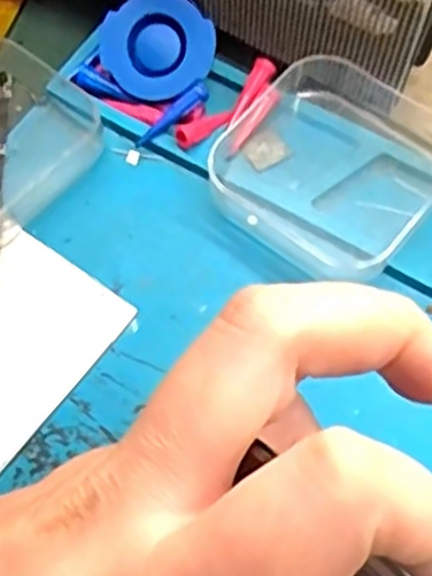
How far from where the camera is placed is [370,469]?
120 mm

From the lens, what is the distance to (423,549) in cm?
12.5

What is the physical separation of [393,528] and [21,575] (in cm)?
6.4

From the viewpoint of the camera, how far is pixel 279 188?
243 mm

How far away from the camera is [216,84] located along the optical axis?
0.843ft

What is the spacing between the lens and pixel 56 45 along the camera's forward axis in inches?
11.12

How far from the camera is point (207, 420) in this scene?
0.441 ft

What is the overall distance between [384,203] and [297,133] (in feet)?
0.120

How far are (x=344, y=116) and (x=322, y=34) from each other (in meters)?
0.026

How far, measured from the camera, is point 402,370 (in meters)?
0.151

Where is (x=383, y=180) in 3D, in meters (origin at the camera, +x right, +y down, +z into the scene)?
(0.053, -0.034, 0.245)

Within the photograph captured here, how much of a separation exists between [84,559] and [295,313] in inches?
2.24

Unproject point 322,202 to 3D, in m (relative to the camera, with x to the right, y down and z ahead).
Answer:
(0.033, -0.027, 0.241)

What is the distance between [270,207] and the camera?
237mm

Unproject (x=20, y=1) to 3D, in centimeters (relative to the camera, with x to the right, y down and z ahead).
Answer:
(-7.2, -10.5, 28.4)

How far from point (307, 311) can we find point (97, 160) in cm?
12.9

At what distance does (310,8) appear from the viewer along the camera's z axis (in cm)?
24.2
